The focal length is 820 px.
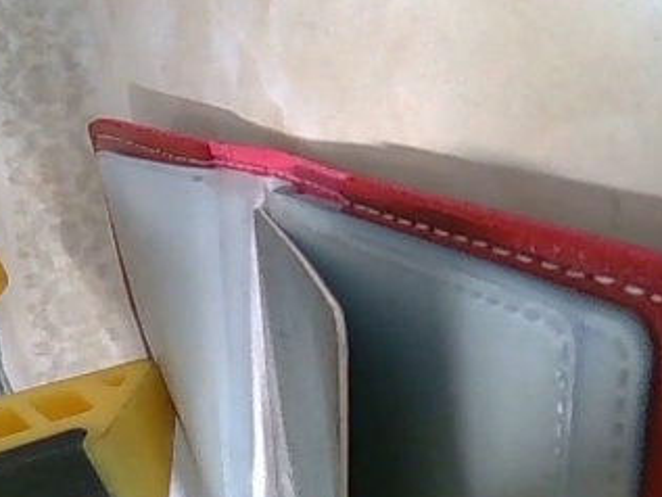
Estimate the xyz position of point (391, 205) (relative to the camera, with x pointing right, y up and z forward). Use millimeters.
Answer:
(7, 5, 91)

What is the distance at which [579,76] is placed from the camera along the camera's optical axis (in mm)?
69

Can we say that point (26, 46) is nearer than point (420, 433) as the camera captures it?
No

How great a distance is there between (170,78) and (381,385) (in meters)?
0.090

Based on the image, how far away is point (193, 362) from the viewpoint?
155 millimetres

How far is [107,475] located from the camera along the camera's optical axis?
14.6 cm

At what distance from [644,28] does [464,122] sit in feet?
0.075

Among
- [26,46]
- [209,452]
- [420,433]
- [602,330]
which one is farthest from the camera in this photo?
[26,46]

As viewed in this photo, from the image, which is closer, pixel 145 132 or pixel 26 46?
pixel 145 132

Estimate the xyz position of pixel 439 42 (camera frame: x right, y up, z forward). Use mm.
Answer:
(11, 20, 85)

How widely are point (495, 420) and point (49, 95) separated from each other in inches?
8.89

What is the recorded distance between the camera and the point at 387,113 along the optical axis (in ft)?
0.312

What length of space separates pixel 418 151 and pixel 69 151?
0.185 metres

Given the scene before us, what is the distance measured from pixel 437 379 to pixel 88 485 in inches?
3.39

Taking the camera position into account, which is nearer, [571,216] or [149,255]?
[571,216]

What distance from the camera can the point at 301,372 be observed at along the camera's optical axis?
107mm

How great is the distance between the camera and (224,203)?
12.9cm

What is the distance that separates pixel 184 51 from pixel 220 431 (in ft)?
0.225

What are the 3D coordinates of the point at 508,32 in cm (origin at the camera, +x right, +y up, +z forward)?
(1.6, 1.9, 7.6)

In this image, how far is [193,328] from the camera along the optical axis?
153 millimetres

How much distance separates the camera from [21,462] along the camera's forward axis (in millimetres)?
134

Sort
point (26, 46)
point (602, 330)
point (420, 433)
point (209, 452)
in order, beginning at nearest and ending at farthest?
point (602, 330), point (420, 433), point (209, 452), point (26, 46)

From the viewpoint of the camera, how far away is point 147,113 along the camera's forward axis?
0.176m
